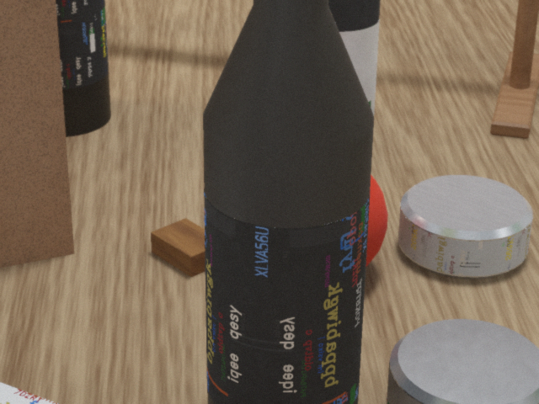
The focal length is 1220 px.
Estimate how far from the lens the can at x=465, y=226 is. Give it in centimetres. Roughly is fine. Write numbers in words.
seventy-six centimetres
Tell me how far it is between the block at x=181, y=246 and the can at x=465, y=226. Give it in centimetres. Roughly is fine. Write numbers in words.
eighteen centimetres
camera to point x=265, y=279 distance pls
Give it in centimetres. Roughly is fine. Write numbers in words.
fifty-four centimetres
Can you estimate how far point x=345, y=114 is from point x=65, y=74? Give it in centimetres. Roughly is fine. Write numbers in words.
forty-six centimetres
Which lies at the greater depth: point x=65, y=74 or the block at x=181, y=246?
point x=65, y=74
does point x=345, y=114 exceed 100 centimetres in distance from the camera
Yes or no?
no
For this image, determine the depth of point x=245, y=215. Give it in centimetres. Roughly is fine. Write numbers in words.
fifty-three centimetres
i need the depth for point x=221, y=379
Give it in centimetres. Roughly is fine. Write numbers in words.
fifty-eight centimetres
